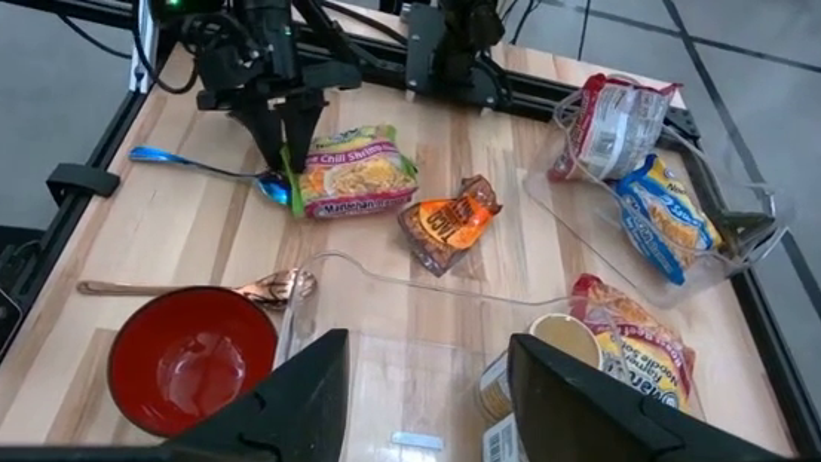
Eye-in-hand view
> If the gripper slid straight sideways into the ramen packet at (658,357), which side of the ramen packet at (658,357), as the camera sees it, would not take the hit, left or right?
right
> Which way should the wrist camera pan, left or right, to bring the ramen packet at (658,357) to the middle of the image?
right
